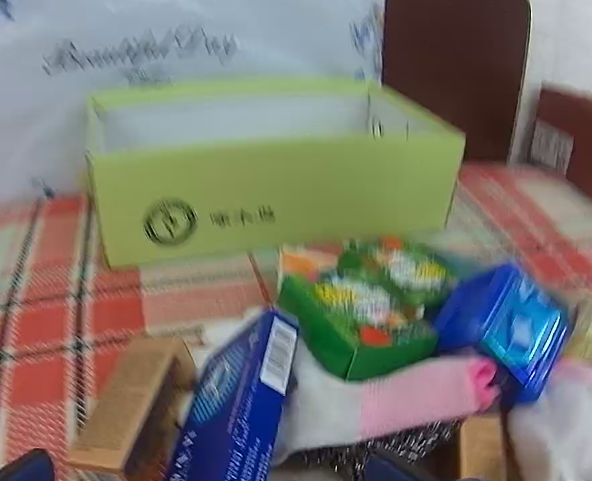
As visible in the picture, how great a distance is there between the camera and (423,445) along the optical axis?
20.0 centimetres

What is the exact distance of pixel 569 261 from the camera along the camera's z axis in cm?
42.4

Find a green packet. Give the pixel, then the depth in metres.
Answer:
[370,308], 0.247 metres

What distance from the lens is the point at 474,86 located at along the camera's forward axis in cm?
55.3

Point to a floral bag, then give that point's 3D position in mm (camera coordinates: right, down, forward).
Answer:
[121,46], at (-147, -181, 408)

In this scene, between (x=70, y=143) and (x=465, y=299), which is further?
(x=70, y=143)

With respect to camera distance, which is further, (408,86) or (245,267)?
(408,86)

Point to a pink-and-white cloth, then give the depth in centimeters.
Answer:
(390, 402), 19.4 centimeters

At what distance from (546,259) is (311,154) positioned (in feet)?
0.798

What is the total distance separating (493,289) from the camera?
239 mm

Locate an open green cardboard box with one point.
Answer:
(276, 180)

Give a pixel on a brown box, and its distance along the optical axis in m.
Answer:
[135,415], 0.203 m

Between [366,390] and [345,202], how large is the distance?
0.625 feet

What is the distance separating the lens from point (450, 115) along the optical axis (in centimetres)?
56.2

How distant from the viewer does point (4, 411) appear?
0.221 metres

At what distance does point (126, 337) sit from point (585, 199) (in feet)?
1.794

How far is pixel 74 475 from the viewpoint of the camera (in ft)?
0.649

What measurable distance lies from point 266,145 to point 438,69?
0.305 metres

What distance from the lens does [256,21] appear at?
1.445ft

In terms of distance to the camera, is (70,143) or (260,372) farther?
(70,143)

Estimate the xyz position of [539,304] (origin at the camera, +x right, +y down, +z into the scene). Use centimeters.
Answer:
(13.0, 2.8, 24.1)

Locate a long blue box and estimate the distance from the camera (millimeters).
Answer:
(222, 449), 165 millimeters

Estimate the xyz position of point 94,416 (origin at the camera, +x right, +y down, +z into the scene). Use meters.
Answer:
(-0.092, 0.080, 0.204)
